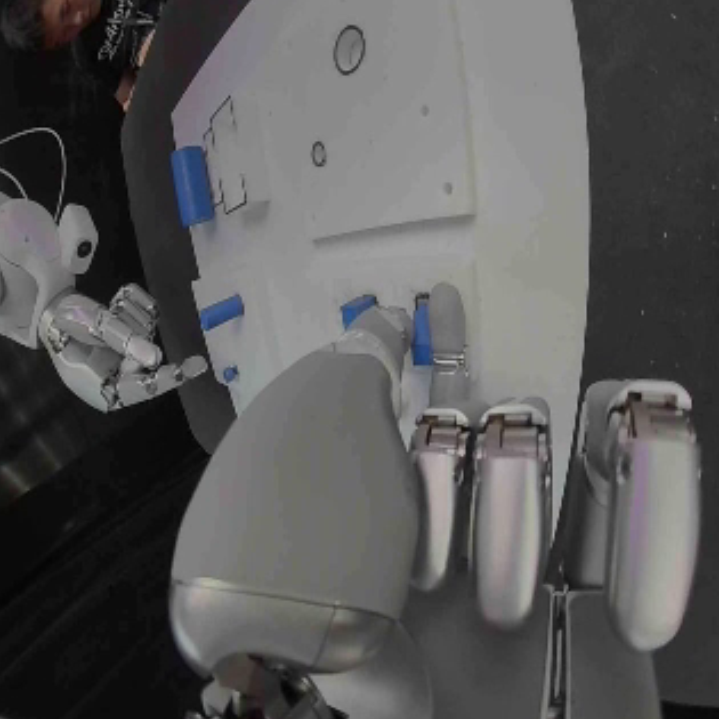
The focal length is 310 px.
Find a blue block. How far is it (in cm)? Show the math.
Position in the image: (190, 174)
Opposite edges: (185, 147), (198, 221)
Apparent size = √((198 − 185)² + (221 − 147)²) = 75 px
Physical size ≈ 5.8 cm
Distance = focal length × physical size ÷ apparent size = 310 × 5.8 ÷ 75 = 24.0 cm
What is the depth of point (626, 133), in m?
0.087
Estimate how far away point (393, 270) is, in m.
0.160
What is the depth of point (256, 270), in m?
0.240
